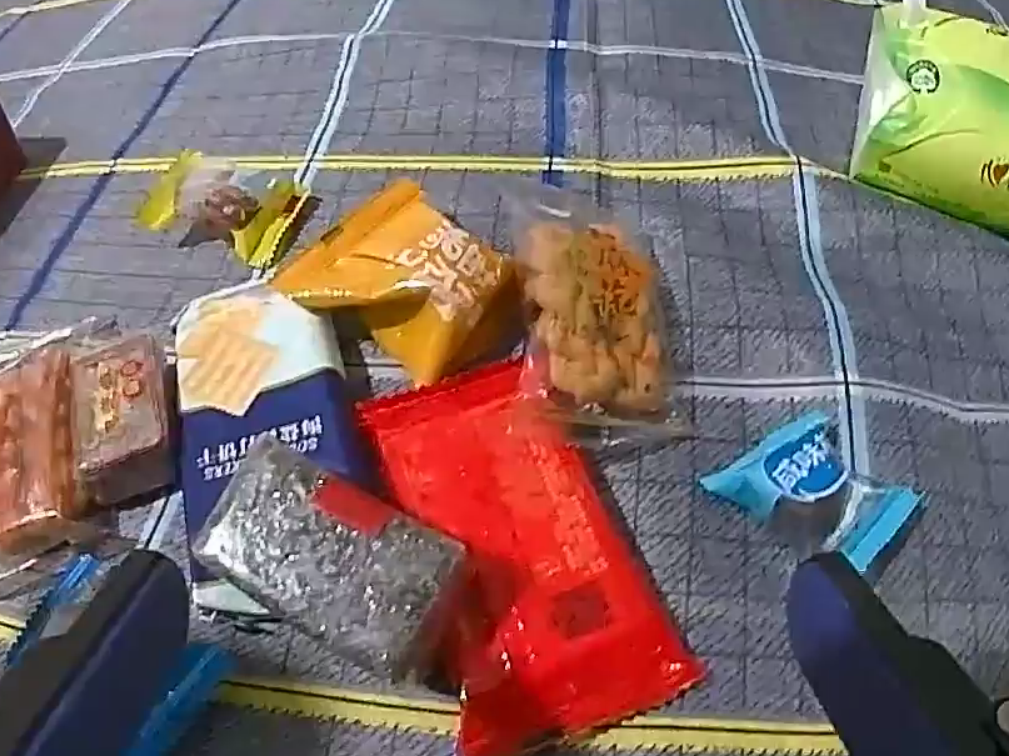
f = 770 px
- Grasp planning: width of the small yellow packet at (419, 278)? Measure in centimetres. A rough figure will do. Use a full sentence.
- The physical width of the small yellow packet at (419, 278) comes out to 4 centimetres.
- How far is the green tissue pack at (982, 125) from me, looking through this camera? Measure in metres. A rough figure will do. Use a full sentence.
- The green tissue pack at (982, 125) appears at a camera distance of 0.25 metres.
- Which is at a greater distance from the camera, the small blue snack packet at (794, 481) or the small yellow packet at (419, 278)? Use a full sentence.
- Of the small blue snack packet at (794, 481) and the small yellow packet at (419, 278), the more remote from the camera is the small yellow packet.
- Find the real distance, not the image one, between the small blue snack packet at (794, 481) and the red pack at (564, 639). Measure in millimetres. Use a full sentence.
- The Euclidean distance from the small blue snack packet at (794, 481) to the red pack at (564, 639) measures 73 millimetres.
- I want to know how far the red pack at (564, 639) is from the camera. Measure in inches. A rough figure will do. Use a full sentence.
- The camera is separated from the red pack at (564, 639) by 7 inches.
